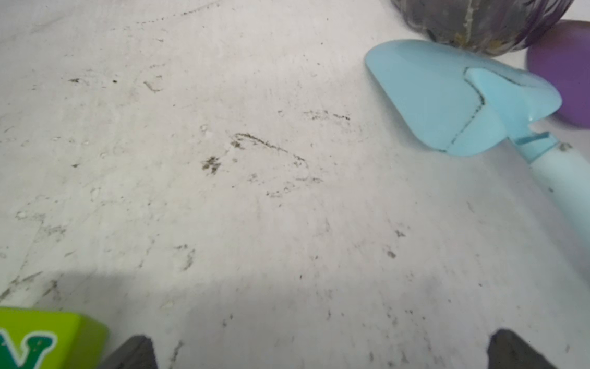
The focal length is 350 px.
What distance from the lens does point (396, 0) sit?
0.20 meters

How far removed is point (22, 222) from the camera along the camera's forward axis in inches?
5.52

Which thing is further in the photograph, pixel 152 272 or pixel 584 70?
pixel 584 70

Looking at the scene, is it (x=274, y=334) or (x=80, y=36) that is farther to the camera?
(x=80, y=36)

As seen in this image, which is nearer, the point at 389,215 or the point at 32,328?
the point at 32,328

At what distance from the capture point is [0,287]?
129 mm

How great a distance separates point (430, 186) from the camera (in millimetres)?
149

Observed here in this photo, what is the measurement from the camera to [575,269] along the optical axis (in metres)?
0.13

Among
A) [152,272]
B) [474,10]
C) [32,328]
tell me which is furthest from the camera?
[474,10]

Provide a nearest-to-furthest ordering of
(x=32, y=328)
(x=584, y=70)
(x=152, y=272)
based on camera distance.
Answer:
1. (x=32, y=328)
2. (x=152, y=272)
3. (x=584, y=70)

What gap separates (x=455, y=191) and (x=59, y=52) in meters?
0.21

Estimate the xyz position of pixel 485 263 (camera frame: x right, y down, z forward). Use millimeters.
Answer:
(73, 28, 132)

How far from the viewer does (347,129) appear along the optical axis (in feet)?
0.54

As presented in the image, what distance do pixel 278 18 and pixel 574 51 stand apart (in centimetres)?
15.9

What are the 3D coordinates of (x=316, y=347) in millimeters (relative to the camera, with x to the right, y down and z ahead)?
(8, 49, 119)

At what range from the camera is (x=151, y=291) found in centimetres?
12.8

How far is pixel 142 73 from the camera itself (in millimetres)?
179

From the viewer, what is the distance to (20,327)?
104mm

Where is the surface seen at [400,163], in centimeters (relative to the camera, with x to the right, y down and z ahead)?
(4.8, -0.9, 15.5)

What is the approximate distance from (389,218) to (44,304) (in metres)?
0.12

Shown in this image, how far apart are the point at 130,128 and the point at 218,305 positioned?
0.284ft

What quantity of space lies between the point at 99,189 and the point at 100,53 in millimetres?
80

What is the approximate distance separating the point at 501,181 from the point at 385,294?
2.88 inches
